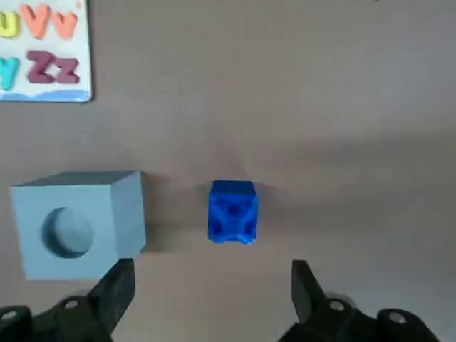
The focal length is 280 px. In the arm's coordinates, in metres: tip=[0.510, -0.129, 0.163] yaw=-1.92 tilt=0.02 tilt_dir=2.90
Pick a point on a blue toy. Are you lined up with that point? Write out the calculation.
Blue toy: at (232, 211)
Spot straight below the gripper: (221, 218)
Error right in the picture ≈ 0.010 m
Error up in the picture ≈ 0.005 m
Picture right, in the arm's axes = (cos(yaw), sin(yaw)) = (cos(-1.92), sin(-1.92)) = (-0.342, -0.940)
Picture up, in the arm's axes = (-sin(yaw), cos(yaw)) = (0.940, -0.342)
Move = error right × picture right + error up × picture up = 0.010 × (-0.342, -0.940) + 0.005 × (0.940, -0.342) = (0.001, -0.011) m
Target = tip + move = (0.510, -0.129) + (0.001, -0.011) = (0.511, -0.140) m
Length of the move = √(0.001² + (-0.011)²) = 0.011 m
Lined up (within 0.02 m)? 0.011 < 0.02, so yes
